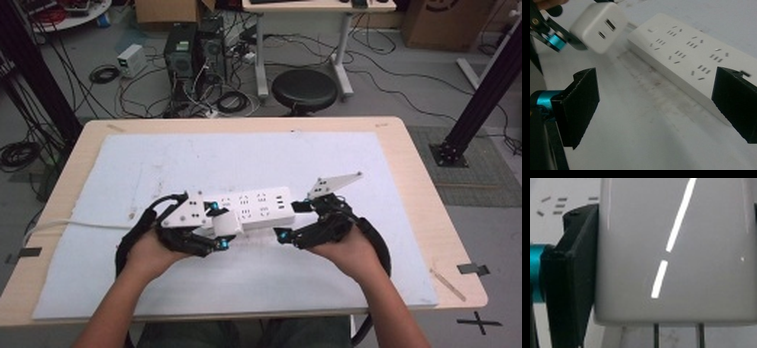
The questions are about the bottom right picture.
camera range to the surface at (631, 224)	3.5 inches.
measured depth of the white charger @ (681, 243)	3.4 inches.
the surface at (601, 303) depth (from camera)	3.5 inches.
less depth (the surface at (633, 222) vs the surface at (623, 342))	The surface at (633, 222).
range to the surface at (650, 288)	3.4 inches.
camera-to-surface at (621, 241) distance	3.5 inches.
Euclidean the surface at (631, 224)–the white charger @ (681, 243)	0.6 inches.
